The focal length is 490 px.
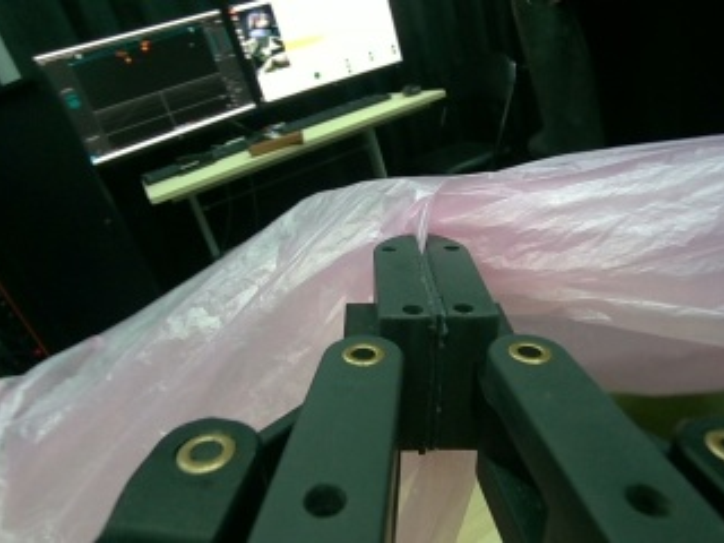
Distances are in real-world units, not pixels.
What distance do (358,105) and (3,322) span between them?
1407 mm

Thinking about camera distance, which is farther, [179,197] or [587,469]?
[179,197]

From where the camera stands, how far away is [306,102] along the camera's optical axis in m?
1.873

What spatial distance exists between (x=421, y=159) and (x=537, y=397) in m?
2.158

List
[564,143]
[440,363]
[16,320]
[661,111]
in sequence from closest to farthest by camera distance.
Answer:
1. [440,363]
2. [661,111]
3. [564,143]
4. [16,320]

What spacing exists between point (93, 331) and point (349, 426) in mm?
1833

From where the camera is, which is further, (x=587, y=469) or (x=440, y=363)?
(x=440, y=363)

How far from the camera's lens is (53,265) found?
1555 mm

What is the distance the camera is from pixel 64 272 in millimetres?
1557

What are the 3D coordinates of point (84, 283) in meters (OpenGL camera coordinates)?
(-0.867, -0.039, -1.561)

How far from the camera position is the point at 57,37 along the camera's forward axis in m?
1.610

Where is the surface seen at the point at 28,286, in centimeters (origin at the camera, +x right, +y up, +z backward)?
(-108.2, -4.8, -162.1)

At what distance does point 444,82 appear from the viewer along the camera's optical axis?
7.194 ft

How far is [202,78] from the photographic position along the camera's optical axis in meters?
1.694

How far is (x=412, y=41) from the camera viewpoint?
6.841ft

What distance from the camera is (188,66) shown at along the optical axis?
65.68 inches

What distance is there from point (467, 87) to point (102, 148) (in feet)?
4.630

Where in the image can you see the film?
(623, 227)
